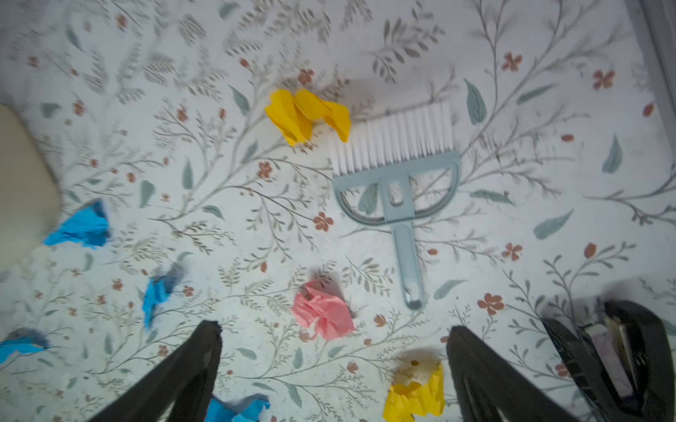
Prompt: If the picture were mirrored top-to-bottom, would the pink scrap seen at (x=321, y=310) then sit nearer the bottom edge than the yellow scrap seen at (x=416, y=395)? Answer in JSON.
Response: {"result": "yes"}

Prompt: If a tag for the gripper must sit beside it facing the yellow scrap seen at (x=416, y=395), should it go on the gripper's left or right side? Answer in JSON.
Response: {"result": "right"}

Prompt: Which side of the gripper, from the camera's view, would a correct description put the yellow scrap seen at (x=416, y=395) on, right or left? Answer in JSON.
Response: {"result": "right"}

